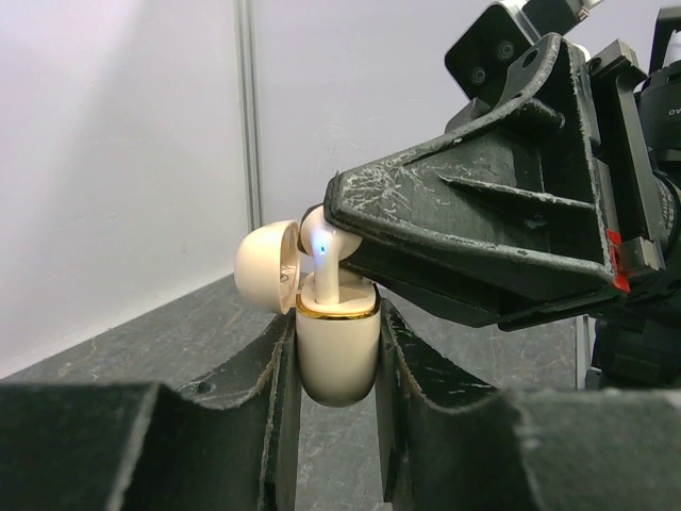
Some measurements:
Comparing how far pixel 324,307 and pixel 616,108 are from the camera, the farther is pixel 616,108.
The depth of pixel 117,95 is 684 millimeters.
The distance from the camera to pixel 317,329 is 106 millimeters.
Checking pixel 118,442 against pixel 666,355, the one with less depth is pixel 118,442.
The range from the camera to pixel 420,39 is 753 millimeters.
